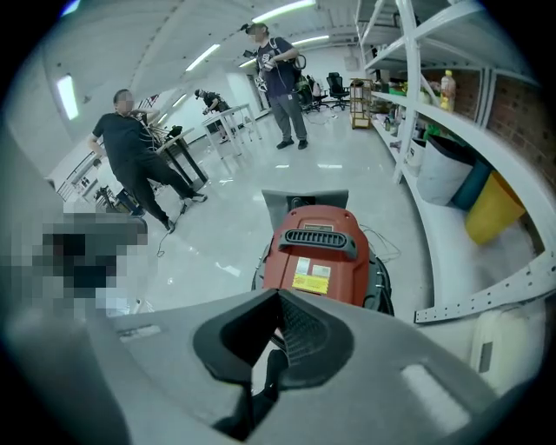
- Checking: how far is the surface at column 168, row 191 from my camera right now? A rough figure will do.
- approx. 87 in
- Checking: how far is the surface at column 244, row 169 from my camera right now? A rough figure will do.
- approx. 62 in
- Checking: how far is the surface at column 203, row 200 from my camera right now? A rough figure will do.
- approx. 55 in
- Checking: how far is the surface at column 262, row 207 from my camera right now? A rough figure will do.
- approx. 40 in
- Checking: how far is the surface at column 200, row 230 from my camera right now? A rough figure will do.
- approx. 42 in
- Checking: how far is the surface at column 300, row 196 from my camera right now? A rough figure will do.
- approx. 14 in
